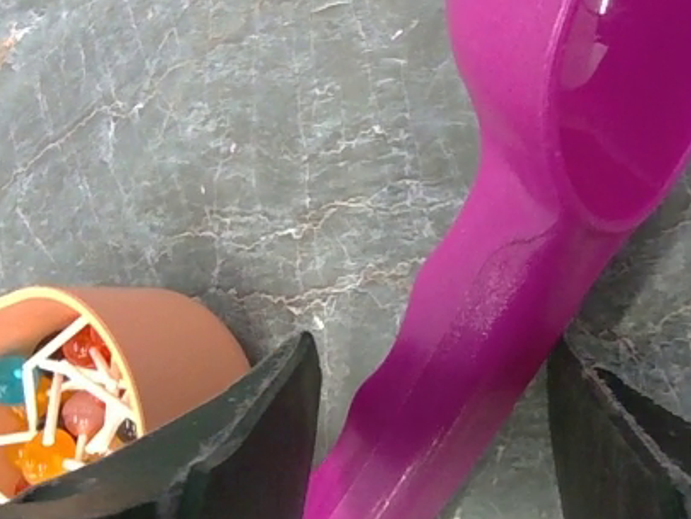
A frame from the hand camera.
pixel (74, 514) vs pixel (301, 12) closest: Pixel (74, 514).
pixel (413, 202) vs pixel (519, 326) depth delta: 5 cm.
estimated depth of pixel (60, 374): 21 cm.
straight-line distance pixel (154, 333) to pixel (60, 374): 5 cm.
